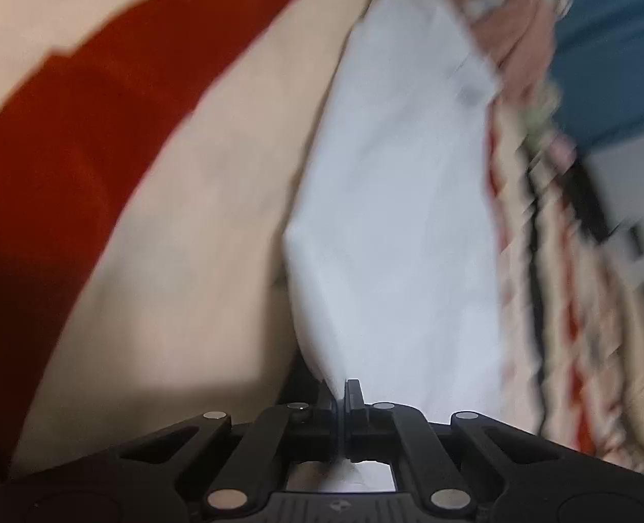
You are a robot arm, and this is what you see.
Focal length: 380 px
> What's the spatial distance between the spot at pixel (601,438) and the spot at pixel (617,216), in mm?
1347 mm
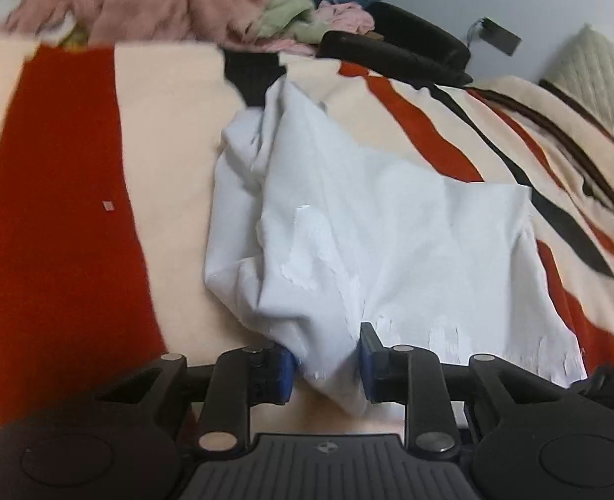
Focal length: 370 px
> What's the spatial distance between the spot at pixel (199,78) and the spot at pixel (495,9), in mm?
1352 mm
